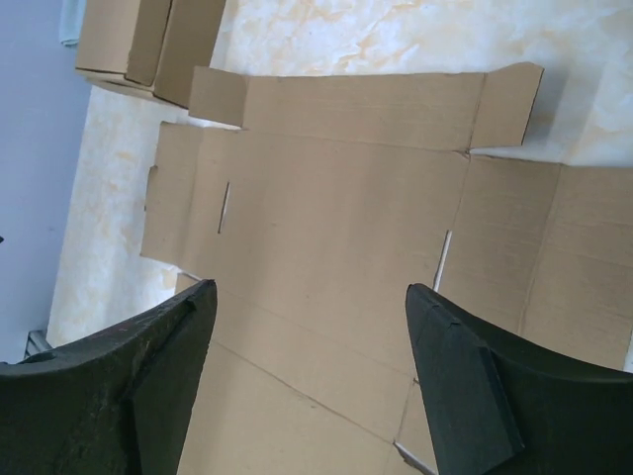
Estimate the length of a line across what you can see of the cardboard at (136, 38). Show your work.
Actual span ≈ 16.4 cm
Opposite edges: (83, 27), (211, 55)
Apparent span = √((211 − 83)² + (55 − 27)²) = 131 px
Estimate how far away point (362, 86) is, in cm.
34.8
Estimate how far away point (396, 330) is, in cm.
32.0
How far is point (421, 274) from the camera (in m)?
0.31
